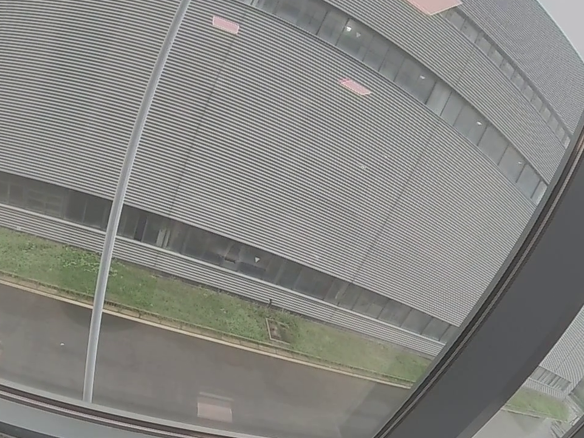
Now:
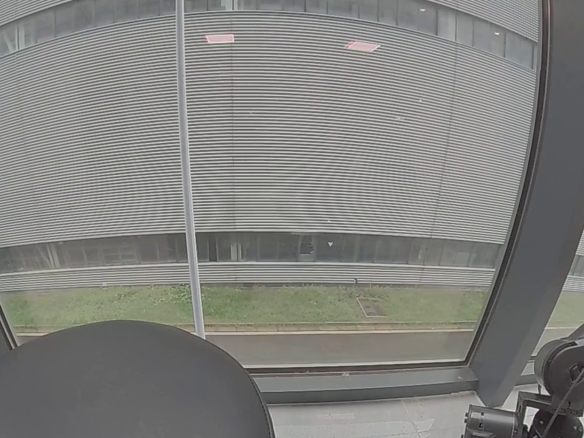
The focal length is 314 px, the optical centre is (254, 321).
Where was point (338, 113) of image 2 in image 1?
[315, 143]
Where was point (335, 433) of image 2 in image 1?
out of view
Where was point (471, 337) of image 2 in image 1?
[374, 435]
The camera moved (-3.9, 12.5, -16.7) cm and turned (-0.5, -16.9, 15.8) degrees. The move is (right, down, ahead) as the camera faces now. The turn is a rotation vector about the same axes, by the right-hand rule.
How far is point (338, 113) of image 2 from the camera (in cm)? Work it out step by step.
Match in image 1: (315, 143)
Lens distortion: too large to triangulate
Estimated depth: about 53.8 cm
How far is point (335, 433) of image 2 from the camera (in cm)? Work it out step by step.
Match in image 1: out of view, so can't triangulate
Estimated depth: about 74.9 cm
